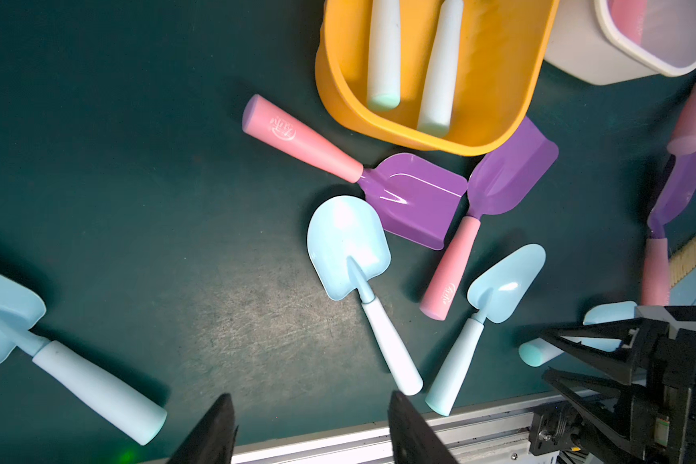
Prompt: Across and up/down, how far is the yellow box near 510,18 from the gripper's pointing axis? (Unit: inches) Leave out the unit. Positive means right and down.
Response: +6, -5

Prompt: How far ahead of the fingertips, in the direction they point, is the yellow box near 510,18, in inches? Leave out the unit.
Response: 8

